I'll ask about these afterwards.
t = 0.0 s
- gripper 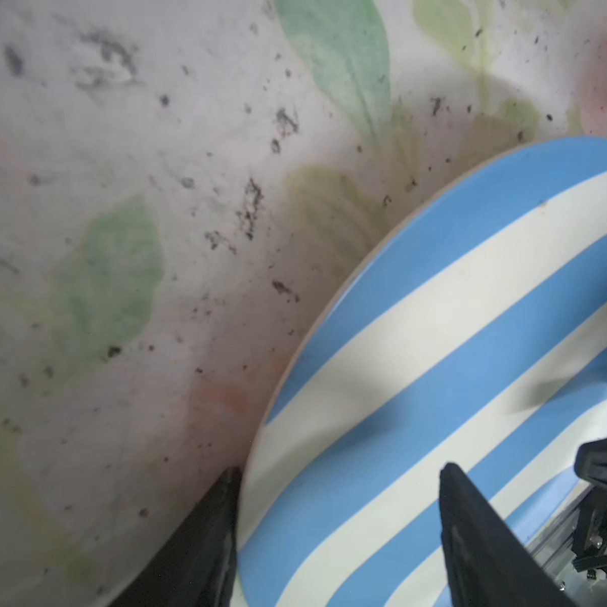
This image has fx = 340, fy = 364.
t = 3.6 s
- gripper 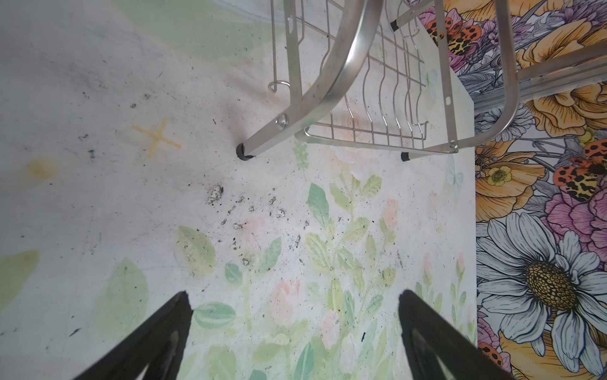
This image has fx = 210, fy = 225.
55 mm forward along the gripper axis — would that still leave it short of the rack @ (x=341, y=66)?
No.
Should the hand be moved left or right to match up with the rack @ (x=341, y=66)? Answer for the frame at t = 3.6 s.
Right.
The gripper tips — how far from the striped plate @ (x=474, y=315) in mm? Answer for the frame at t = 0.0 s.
Approx. 68 mm.
